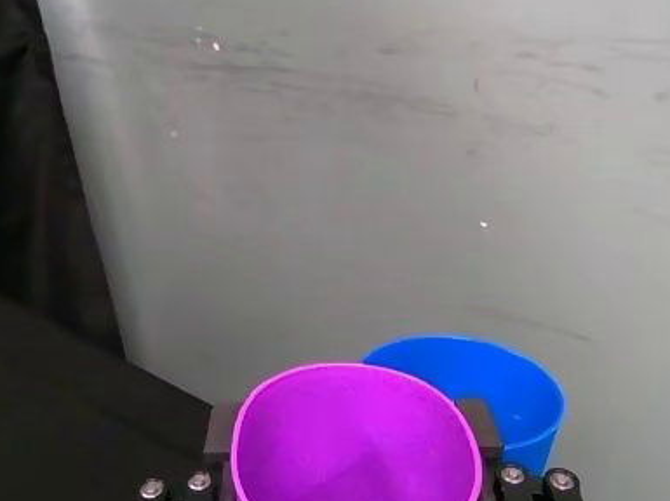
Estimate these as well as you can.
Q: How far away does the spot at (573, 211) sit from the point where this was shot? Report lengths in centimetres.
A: 58.9
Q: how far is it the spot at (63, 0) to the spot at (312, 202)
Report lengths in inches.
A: 17.4
